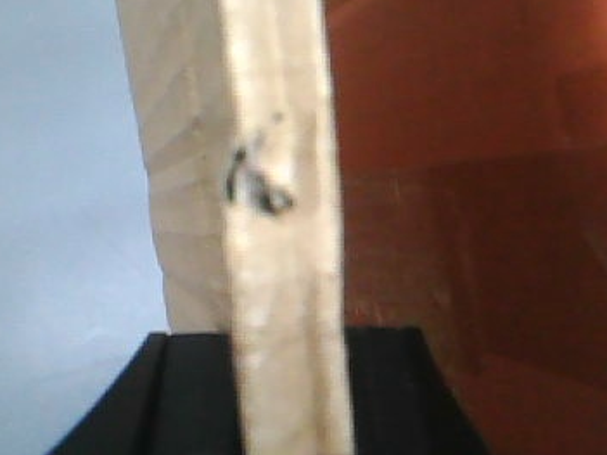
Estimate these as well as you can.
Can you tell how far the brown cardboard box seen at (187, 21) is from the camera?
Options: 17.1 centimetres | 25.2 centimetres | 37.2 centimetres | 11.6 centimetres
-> 11.6 centimetres
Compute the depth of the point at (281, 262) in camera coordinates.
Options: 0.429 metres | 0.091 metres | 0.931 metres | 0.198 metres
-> 0.091 metres
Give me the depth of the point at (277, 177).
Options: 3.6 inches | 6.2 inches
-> 3.6 inches
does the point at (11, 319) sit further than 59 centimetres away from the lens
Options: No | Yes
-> Yes
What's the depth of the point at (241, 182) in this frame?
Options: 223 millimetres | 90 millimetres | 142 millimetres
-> 90 millimetres
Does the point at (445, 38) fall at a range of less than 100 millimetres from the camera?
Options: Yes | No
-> No
